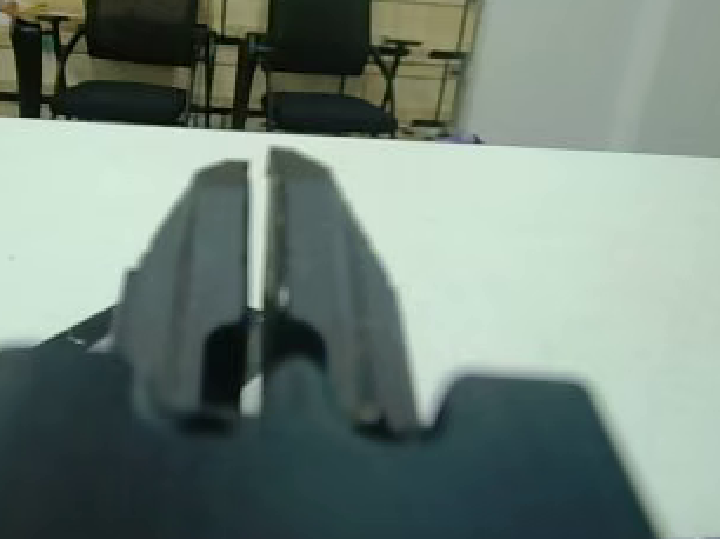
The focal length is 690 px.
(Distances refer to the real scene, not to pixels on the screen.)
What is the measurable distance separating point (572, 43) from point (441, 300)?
2.213 meters

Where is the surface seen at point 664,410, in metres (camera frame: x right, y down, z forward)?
(0.122, 0.057, 0.310)

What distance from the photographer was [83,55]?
1.996 metres

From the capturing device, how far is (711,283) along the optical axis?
45.7 cm

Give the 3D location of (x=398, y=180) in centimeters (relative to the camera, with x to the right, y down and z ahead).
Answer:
(3.0, -7.1, 56.1)

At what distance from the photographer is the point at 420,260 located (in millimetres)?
415

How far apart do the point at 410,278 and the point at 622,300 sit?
4.62 inches

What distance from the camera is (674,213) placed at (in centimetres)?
58.9

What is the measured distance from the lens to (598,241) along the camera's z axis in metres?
0.496

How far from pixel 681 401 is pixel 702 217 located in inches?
12.21

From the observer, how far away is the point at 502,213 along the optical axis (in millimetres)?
524

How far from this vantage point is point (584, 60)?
93.49 inches

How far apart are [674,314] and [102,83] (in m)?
1.890

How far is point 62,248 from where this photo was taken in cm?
34.9

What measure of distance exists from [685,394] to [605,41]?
2.274 metres

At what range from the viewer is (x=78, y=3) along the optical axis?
80.13 inches

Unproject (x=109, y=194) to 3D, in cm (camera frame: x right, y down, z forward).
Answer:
(-16.2, -4.9, 43.2)
